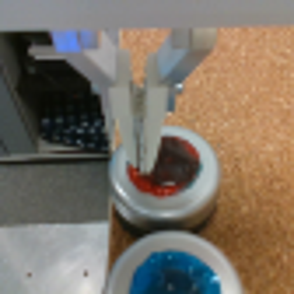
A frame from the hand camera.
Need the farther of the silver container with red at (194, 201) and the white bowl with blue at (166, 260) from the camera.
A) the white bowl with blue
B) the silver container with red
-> B
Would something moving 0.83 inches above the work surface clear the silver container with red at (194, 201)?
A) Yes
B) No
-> B
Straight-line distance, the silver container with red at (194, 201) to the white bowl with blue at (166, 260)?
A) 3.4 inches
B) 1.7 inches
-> B
